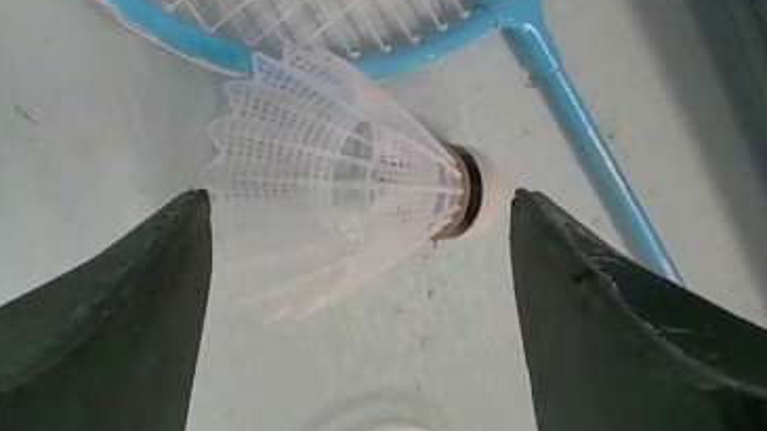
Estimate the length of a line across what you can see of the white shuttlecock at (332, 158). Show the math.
Actual size ≈ 5.9 cm
Edge pixels: (302, 47), (366, 282)
Size in pixels = sqrt((366 - 302)^2 + (282 - 47)^2) = 244 px
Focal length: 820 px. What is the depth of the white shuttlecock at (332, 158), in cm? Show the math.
Distance = focal length * actual size / size in pixels = 820 * 5.9 / 244 = 19.8 cm
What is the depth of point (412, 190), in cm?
19.5
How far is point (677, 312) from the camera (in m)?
0.089
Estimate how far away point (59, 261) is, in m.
0.194
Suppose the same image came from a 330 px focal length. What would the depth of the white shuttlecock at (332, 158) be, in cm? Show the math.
Distance = focal length * actual size / size in pixels = 330 * 5.9 / 244 = 8.0 cm
